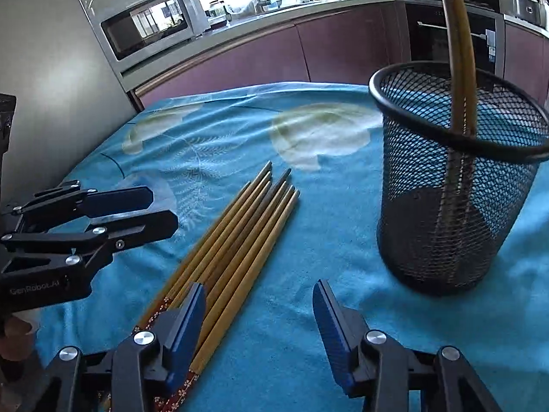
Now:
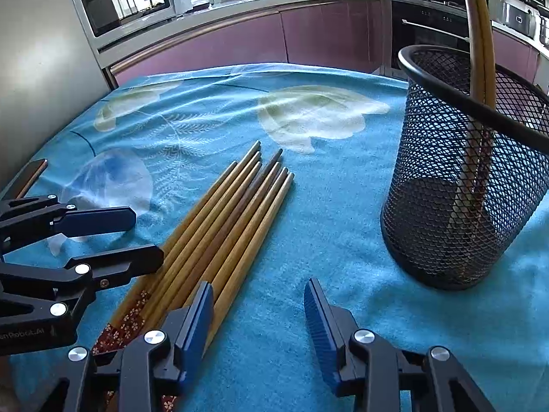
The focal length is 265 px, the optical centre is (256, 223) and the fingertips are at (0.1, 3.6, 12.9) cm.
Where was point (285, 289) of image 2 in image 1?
[287, 294]
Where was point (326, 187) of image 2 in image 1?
[329, 202]
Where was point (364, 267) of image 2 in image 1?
[358, 275]
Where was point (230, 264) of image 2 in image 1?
[240, 273]
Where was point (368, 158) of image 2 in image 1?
[370, 172]
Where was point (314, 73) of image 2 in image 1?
[323, 91]
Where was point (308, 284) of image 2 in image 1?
[317, 286]
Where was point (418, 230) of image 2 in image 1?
[405, 241]
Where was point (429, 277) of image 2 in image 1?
[418, 283]
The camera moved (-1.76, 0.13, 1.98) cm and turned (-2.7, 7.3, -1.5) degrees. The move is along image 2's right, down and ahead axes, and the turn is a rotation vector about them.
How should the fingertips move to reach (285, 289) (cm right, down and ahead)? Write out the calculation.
In image 1: (287, 294)
Lens distortion: small
Without the rotation = (287, 294) rotated by (2.7, -7.3, 1.5) degrees = (251, 281)
Disparity in x = 251 - 285 = -34 px
Pixels from centre = 251 - 256 = -5 px
Depth = (focal length * move right - pixels from centre * move ahead) / disparity = (265 * (-1.76) - (-5) * 1.98) / (-34) = (-466.4 - (-9.9)) / (-34) = -456.5 / (-34) = 13.4 cm
Right of the camera = (x - centre x) * depth / focal length = (285 - 256) * 13.4 / 265 = 1.5 cm
Down from the camera = (y - centre y) * depth / focal length = (289 - 223) * 13.4 / 265 = 3.3 cm
Offset = (right, down, depth) - fingertips = (1.5, 3.3, 13.4) - (0.1, 3.6, 12.9) = (1.4, -0.3, 0.5) cm
Between the fingers? maybe
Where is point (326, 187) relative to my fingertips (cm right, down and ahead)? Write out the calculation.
In image 1: (329, 202)
Lens distortion: small
Without the rotation = (329, 202) rotated by (2.7, -7.3, 1.5) degrees = (295, 192)
Disparity in x = 295 - 326 = -31 px
Pixels from centre = 295 - 256 = 39 px
Depth = (focal length * move right - pixels from centre * move ahead) / disparity = (265 * (-1.76) - 39 * 1.98) / (-31) = (-466.4 - 77.22) / (-31) = -543.62 / (-31) = 17.5 cm
Right of the camera ≈ 4.8 cm
Down from the camera ≈ -2.5 cm
Offset = (right, down, depth) - fingertips = (4.8, -2.5, 17.5) - (0.1, 3.6, 12.9) = (4.7, -6.1, 4.6) cm
Between the fingers? no
